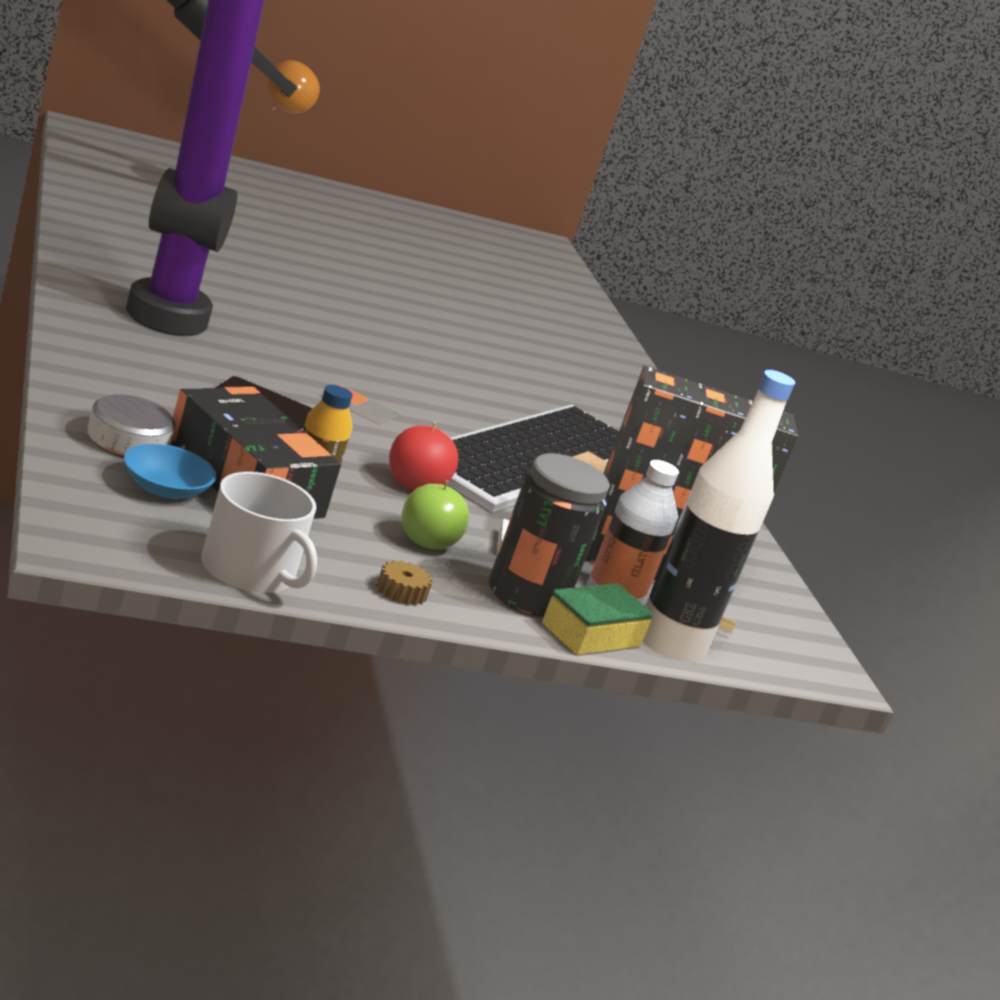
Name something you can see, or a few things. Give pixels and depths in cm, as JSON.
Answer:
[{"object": "can", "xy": [129, 423], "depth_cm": 174.5}, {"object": "jar", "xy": [548, 532], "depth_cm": 168.0}]

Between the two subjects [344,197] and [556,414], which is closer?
[556,414]

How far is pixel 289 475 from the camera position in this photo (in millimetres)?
1709

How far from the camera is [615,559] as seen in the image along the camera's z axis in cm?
177.8

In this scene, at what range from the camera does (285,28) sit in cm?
273.0

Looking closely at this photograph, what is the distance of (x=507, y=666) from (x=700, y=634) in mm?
206

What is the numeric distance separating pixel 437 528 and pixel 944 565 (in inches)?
104.17

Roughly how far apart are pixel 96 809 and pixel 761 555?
98.8 cm

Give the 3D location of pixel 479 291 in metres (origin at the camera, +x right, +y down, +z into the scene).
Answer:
(-0.030, -0.310, 2.584)

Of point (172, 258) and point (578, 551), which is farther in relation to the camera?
point (172, 258)

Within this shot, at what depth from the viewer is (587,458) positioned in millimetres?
2010

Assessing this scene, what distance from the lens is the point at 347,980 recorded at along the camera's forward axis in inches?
87.61

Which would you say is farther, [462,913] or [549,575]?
[462,913]

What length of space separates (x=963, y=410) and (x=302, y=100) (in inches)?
132.91

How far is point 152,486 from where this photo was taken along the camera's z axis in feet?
5.501

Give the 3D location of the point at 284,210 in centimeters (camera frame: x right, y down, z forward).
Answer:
(-32.7, -44.0, 263.9)

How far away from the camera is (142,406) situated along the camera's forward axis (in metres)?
1.790

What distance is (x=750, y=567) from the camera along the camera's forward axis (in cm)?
199.5
